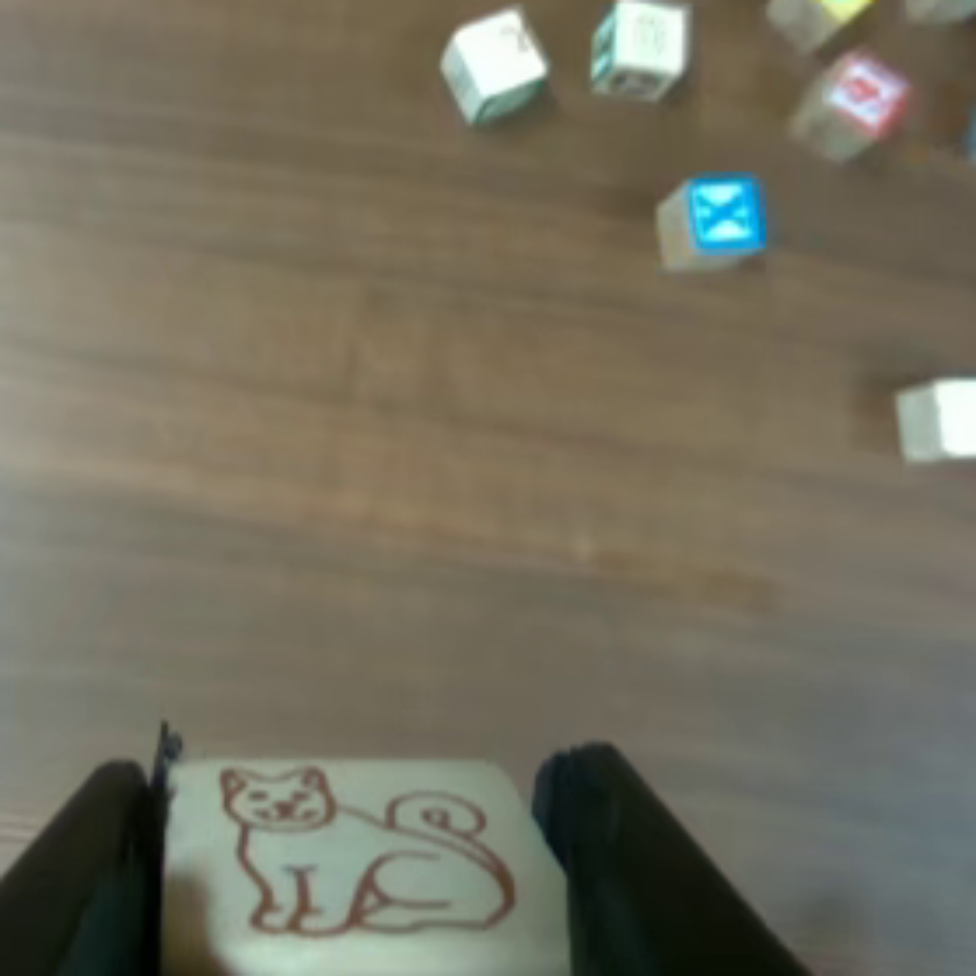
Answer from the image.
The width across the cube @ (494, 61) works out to 3.8 cm.
